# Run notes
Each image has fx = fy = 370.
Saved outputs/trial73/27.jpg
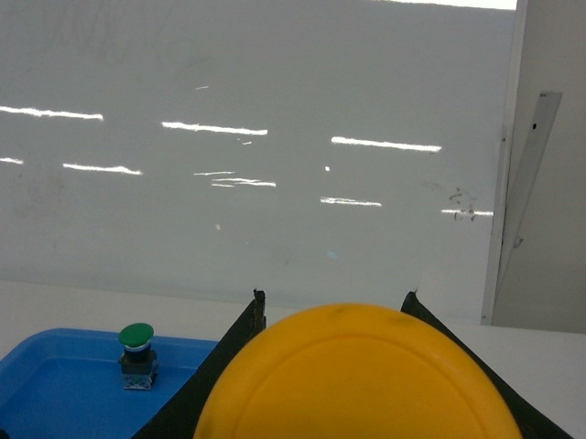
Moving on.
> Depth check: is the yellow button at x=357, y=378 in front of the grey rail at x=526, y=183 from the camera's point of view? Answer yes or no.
yes
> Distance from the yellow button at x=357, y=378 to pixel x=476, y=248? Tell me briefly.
Around 25.8 in, point to point.
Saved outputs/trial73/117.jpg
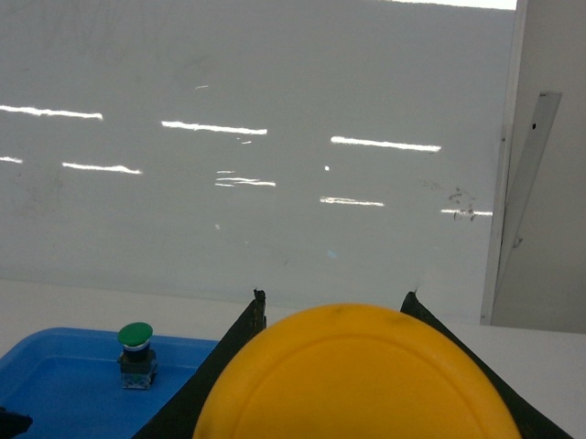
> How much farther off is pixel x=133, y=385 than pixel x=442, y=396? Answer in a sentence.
Pixel x=133, y=385 is farther by 14.0 in.
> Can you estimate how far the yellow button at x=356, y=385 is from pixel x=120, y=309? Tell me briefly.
approx 23.6 in
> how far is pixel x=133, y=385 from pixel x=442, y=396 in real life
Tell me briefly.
Roughly 17.5 in.
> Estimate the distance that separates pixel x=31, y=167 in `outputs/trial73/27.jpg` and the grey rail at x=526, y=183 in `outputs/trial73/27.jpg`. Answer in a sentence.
My estimate is 33.0 in.
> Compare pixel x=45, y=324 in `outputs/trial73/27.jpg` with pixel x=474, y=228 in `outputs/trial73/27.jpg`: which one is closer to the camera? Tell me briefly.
pixel x=45, y=324 in `outputs/trial73/27.jpg`
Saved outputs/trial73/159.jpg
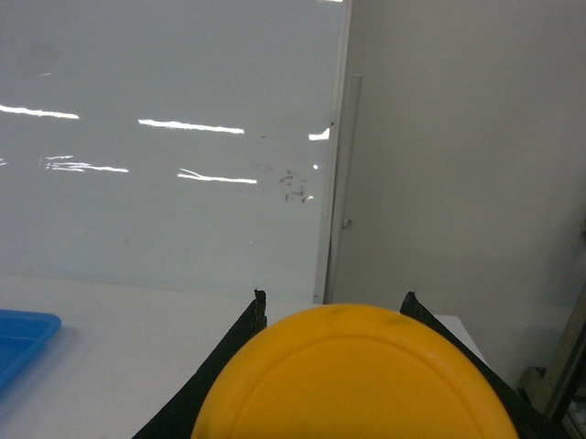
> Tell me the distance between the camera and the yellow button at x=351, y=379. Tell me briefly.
2.7 in, roughly.
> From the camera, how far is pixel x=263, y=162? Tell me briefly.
Around 26.3 in.
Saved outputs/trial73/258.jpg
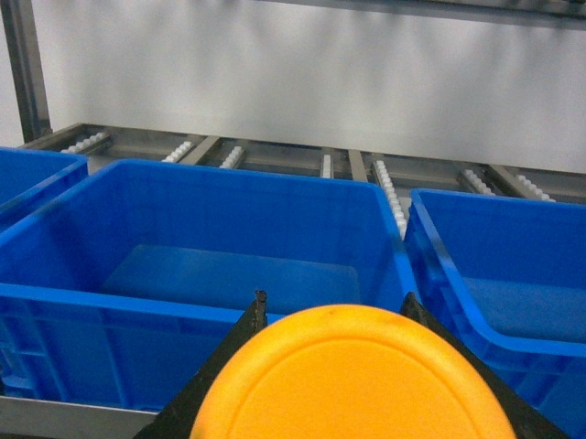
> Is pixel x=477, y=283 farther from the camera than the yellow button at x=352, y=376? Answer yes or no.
yes
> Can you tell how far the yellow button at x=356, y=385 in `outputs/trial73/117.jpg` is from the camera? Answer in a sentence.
The camera is 2.6 in from the yellow button at x=356, y=385 in `outputs/trial73/117.jpg`.
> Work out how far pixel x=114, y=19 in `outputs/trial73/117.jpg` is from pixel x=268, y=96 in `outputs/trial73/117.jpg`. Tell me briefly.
Around 11.4 in, point to point.
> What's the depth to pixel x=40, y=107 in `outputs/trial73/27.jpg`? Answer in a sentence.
The depth is 24.8 in.
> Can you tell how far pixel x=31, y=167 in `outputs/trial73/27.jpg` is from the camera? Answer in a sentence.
It's about 25.1 in away.
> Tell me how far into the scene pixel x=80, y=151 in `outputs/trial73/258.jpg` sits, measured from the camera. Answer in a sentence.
The depth is 40.9 in.
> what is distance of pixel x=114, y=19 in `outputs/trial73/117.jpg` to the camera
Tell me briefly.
Roughly 24.5 in.
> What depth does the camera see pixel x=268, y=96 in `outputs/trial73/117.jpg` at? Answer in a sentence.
It's roughly 24.8 in from the lens.
